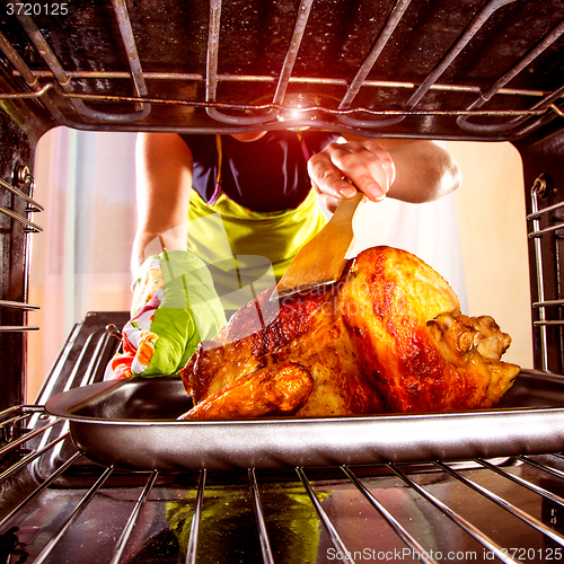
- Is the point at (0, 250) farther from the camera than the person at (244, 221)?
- No
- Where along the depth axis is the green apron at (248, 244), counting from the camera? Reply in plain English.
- The depth at the green apron at (248, 244) is 1197 mm.
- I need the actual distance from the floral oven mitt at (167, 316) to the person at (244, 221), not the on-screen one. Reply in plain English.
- A string stretched from the floral oven mitt at (167, 316) to the person at (244, 221) would measure 401 mm.
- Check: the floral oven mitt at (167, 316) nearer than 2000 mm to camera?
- Yes
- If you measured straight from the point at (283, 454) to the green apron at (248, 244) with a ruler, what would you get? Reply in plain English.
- Taking depth into account, the point at (283, 454) and the green apron at (248, 244) are 667 mm apart.
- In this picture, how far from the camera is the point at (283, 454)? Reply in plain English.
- The depth at the point at (283, 454) is 572 mm.
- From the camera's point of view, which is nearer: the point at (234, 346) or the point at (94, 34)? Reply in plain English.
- Of the point at (94, 34) and the point at (234, 346), the one nearer the lens is the point at (94, 34).
